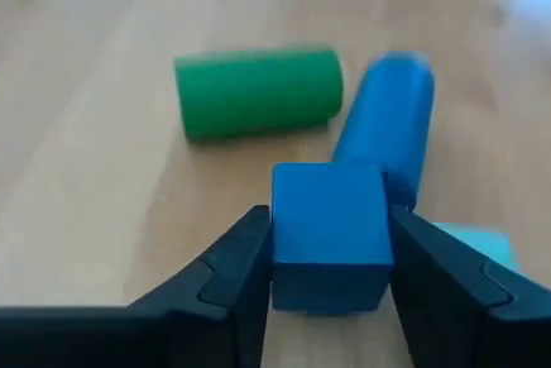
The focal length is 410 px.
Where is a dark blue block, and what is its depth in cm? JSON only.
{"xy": [383, 137], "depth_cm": 13.3}
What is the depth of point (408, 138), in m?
0.134
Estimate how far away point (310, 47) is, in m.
0.210
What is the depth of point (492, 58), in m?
0.219
